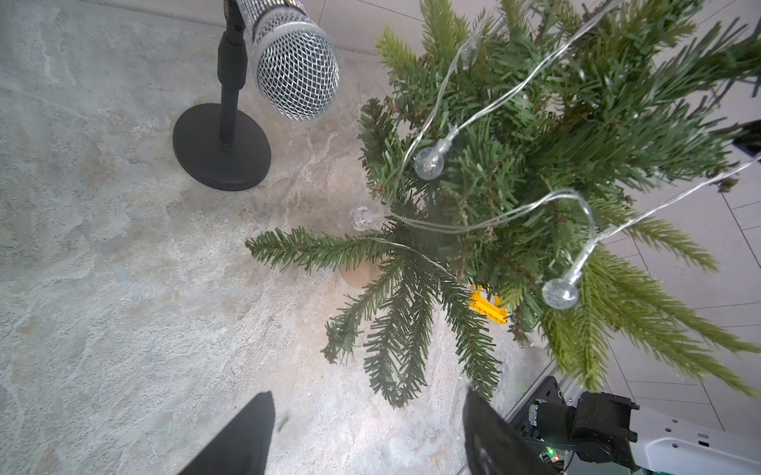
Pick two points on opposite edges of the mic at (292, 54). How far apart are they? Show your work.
True size ≈ 4.6 cm
Opposite edges: (252, 64), (332, 46)
Apparent size = √((332 - 252)² + (64 - 46)²) = 82 px
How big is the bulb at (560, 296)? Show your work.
True size ≈ 1.7 cm
Opposite edges: (560, 278), (560, 309)
Apparent size = 309 - 278 = 31 px
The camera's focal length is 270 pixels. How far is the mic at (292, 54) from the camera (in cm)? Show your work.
Depth = focal length · true size / apparent size = 270 · 4.6 / 82 = 15.1 cm
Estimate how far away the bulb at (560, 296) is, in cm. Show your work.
Depth = focal length · true size / apparent size = 270 · 1.7 / 31 = 14.8 cm
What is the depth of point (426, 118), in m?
0.16
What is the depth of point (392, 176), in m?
0.17
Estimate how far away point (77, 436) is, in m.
0.22
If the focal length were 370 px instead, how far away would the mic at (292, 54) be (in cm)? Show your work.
Depth = focal length · true size / apparent size = 370 · 4.6 / 82 = 20.8 cm
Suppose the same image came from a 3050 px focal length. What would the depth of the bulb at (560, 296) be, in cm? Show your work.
Depth = focal length · true size / apparent size = 3050 · 1.7 / 31 = 167.3 cm
